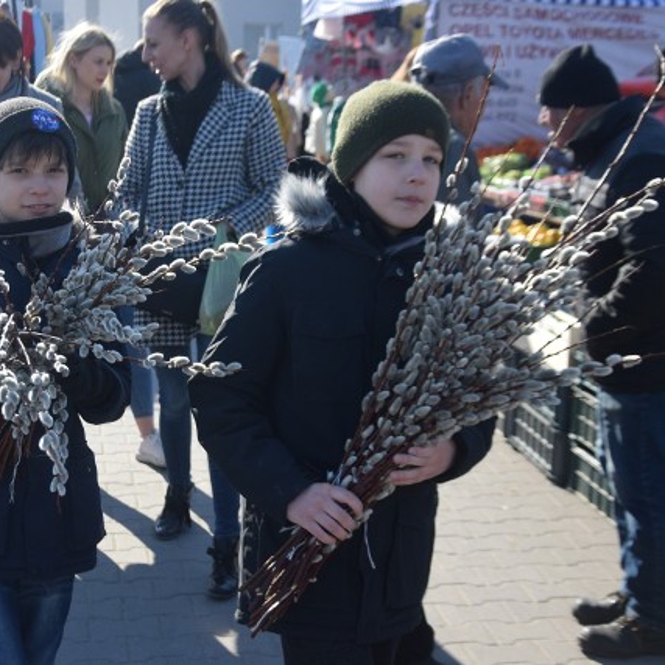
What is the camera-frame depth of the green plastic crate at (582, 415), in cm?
496.1
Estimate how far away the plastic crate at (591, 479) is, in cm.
498.0
